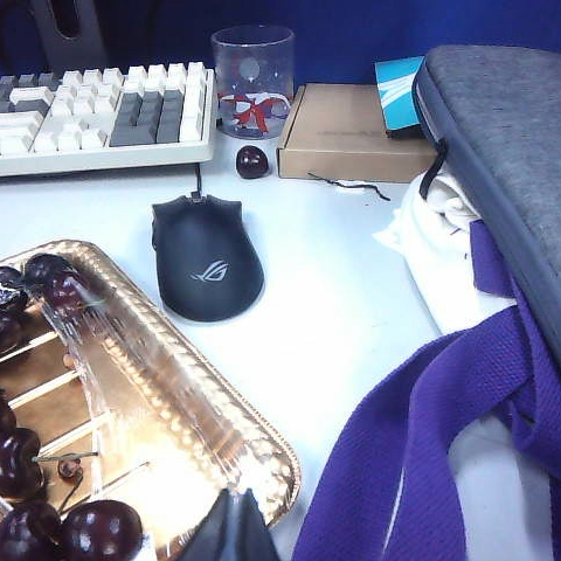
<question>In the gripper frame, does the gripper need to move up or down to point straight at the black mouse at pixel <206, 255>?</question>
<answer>Down</answer>
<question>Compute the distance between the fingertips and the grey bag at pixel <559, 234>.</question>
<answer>186 millimetres</answer>
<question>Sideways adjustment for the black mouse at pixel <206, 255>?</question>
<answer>42 millimetres left</answer>
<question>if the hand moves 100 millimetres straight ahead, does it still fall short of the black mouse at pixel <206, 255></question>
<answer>Yep</answer>
